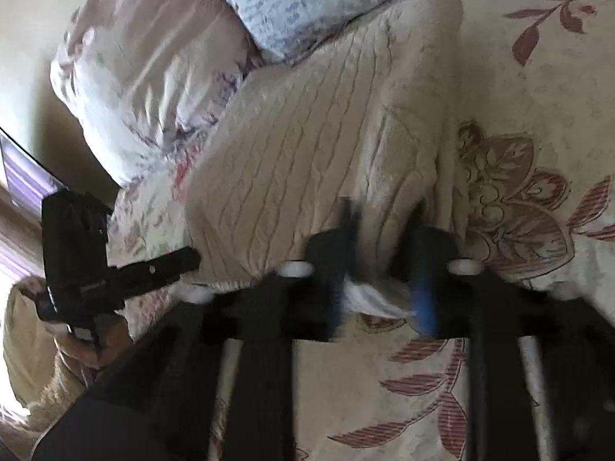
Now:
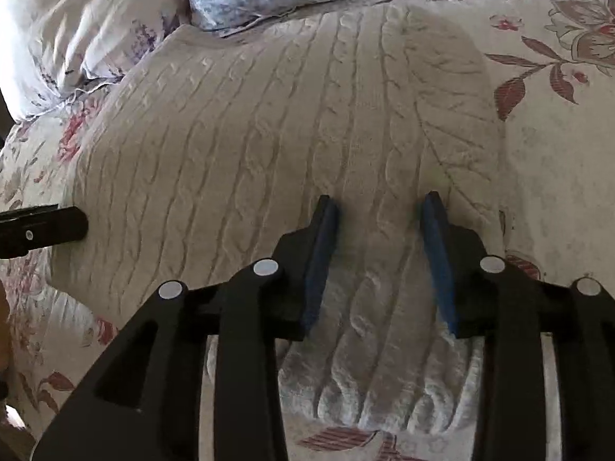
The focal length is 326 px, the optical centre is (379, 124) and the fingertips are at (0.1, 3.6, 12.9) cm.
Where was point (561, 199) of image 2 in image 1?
[579, 117]
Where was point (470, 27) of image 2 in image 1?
out of view
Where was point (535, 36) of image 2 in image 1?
out of view
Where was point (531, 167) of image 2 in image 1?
[550, 97]
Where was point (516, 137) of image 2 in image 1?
[536, 76]
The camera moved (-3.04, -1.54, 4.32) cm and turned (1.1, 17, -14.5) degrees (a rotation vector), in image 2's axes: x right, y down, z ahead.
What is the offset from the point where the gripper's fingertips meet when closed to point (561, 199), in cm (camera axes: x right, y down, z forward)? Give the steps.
Match in image 1: (579, 117)
Lens distortion: large, but it mostly cancels out here
With the camera's turn undone = (579, 117) rotated by (-1.1, -17, 14.5) degrees = (460, 157)
Shift in x = 460 − 561 = -101 px
Pixels from centre = 460 − 379 = 81 px
Depth = (focal length × move right − pixels from centre × move ahead) ÷ shift = (326 × (-3.04) − 81 × 4.32) ÷ (-101) = (-991.04 − 349.92) ÷ (-101) = -1340.96 ÷ (-101) = 13.3 cm
Right of the camera ≈ 8.5 cm
Down from the camera ≈ 3.5 cm
From the fingertips = (right, down, depth) − fingertips = (8.5, 3.5, 13.3) − (0.1, 3.6, 12.9) = (8.4, -0.1, 0.4) cm
Would the fingertips close on that exact spot? no
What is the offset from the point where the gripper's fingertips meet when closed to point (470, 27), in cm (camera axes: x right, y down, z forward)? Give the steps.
Match in image 1: out of view, so can't triangulate
Depth ≈ 24.2 cm
Right of the camera ≈ 7.2 cm
Down from the camera ≈ -7.7 cm
From the fingertips = (right, down, depth) − fingertips = (7.2, -7.7, 24.2) − (0.1, 3.6, 12.9) = (7.1, -11.3, 11.3) cm
Would the fingertips close on that exact spot? no
